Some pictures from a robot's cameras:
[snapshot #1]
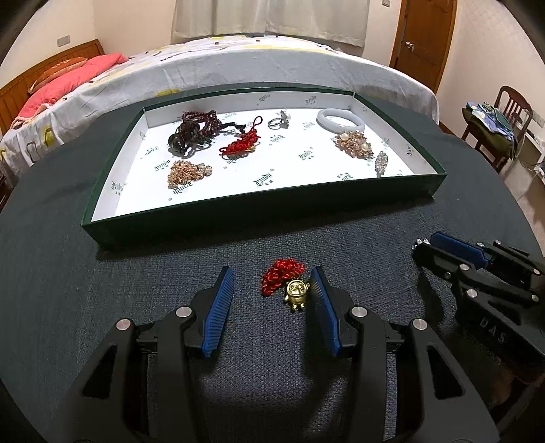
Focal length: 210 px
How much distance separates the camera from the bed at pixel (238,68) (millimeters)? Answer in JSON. {"answer_mm": 412}
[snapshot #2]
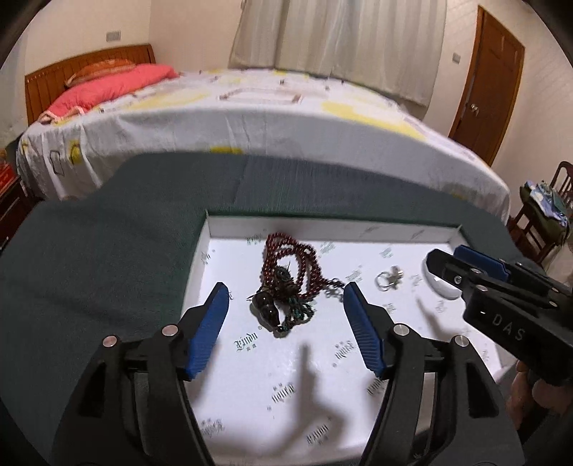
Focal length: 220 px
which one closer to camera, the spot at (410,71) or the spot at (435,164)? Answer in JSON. {"answer": "spot at (435,164)"}
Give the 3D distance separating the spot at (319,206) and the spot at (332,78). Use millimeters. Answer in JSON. {"answer_mm": 1606}
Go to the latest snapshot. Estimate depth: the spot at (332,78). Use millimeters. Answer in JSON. {"answer_mm": 1388}
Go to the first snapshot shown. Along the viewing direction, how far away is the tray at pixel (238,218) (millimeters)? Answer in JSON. {"answer_mm": 136}
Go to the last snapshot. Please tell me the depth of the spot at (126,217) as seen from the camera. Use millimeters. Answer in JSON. {"answer_mm": 225}
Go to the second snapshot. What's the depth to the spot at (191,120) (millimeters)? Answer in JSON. {"answer_mm": 407}
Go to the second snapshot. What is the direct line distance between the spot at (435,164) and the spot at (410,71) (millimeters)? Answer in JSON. {"answer_mm": 1517}
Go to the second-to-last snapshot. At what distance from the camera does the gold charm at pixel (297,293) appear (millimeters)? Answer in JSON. {"answer_mm": 117}
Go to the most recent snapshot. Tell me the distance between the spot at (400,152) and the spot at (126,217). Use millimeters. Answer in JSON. {"answer_mm": 503}
